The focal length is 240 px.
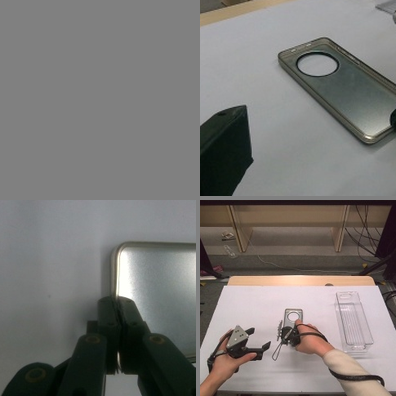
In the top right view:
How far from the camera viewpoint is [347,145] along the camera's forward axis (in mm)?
211

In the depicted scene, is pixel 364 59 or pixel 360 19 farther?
pixel 360 19

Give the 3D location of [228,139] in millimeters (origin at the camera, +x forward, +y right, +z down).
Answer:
(81, -22, 13)

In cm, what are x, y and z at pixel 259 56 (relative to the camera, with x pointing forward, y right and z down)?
(32.2, -5.0, -5.4)

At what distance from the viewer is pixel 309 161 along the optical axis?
0.203 metres

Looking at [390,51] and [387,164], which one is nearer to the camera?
[387,164]

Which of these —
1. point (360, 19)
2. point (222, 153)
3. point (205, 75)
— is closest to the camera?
point (222, 153)

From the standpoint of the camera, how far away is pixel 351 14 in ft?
1.338

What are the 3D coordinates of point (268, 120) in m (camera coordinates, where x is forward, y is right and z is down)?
(0.240, -0.028, 0.022)

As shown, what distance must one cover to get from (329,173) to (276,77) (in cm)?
13.8

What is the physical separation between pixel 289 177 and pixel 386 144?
0.091 metres

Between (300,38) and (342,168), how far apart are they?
0.216m

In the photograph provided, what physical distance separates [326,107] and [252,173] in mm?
96

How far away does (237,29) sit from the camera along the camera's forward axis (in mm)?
379

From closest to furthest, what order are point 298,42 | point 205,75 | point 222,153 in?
1. point 222,153
2. point 205,75
3. point 298,42

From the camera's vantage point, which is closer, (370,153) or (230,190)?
(230,190)

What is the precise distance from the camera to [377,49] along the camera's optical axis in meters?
0.326

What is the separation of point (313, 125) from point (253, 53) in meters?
0.149

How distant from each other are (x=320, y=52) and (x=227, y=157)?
0.258 metres

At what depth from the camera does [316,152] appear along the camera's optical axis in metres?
0.209

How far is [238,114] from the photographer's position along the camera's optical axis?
8.9 cm

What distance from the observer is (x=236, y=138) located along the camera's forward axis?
8.7 cm

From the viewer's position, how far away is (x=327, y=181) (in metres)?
0.188
